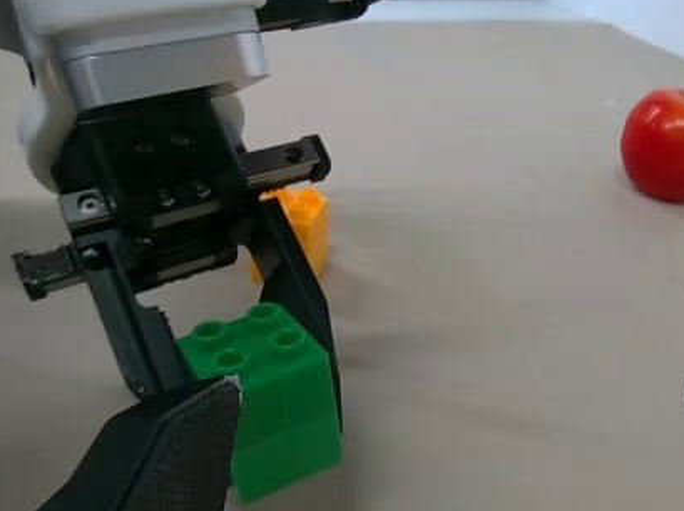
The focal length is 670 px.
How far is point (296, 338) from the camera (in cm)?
18.1
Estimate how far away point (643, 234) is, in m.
0.404
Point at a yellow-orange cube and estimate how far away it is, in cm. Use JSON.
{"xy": [305, 204], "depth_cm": 29.7}
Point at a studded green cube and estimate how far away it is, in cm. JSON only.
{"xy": [290, 426], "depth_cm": 18.3}
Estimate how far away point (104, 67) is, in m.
0.153
